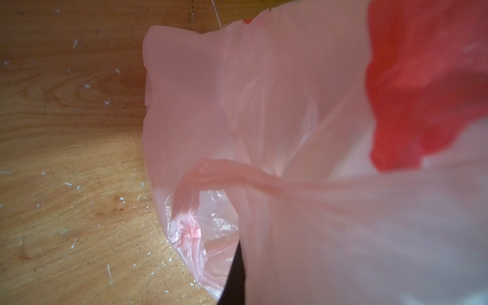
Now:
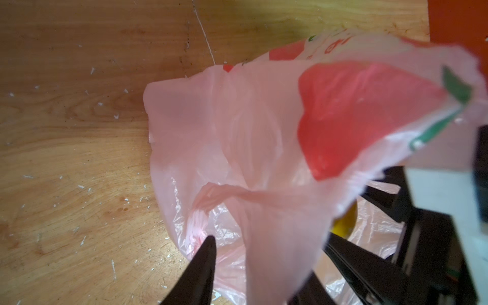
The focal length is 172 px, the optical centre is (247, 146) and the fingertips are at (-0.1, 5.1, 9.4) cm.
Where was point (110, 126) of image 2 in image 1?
[100, 114]
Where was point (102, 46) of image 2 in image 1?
[86, 13]
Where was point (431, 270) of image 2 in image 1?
out of view
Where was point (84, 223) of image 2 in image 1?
[73, 224]
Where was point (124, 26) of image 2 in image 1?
out of view
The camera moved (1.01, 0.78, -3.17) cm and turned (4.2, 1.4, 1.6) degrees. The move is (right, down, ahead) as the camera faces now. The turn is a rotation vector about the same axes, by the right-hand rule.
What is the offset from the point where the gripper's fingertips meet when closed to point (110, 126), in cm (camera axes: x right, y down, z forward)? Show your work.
In image 1: (100, 114)
Lens distortion: small
Corrected for the turn = (100, 114) rotated by (-4.2, -1.4, -1.6) degrees = (93, 131)
Parallax in x = 93 - 110 = -17 px
Pixels from centre = 93 - 247 = -154 px
Depth = (focal length · move right - pixels from centre · move ahead) / parallax = (172 · 1.01 - (-154) · (-3.17)) / (-17) = (173.72 - 488.18) / (-17) = -314.46 / (-17) = 18.5 cm
Right of the camera ≈ -14.9 cm
Down from the camera ≈ -2.0 cm
From the fingertips = (right, down, depth) - fingertips = (-14.9, -2.0, 18.5) - (-0.1, 5.1, 9.4) = (-14.8, -7.1, 9.1) cm
Between the fingers? no
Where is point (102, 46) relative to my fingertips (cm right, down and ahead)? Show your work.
In image 1: (86, 13)
Lens distortion: small
Corrected for the turn = (86, 13) rotated by (-4.2, -1.4, -1.6) degrees = (83, 34)
Parallax in x = 83 - 102 = -19 px
Pixels from centre = 83 - 247 = -164 px
Depth = (focal length · move right - pixels from centre · move ahead) / parallax = (172 · 1.01 - (-164) · (-3.17)) / (-19) = (173.72 - 519.88) / (-19) = -346.16 / (-19) = 18.2 cm
Right of the camera ≈ -15.5 cm
Down from the camera ≈ -9.9 cm
From the fingertips = (right, down, depth) - fingertips = (-15.5, -9.9, 18.2) - (-0.1, 5.1, 9.4) = (-15.4, -15.0, 8.8) cm
Between the fingers? no
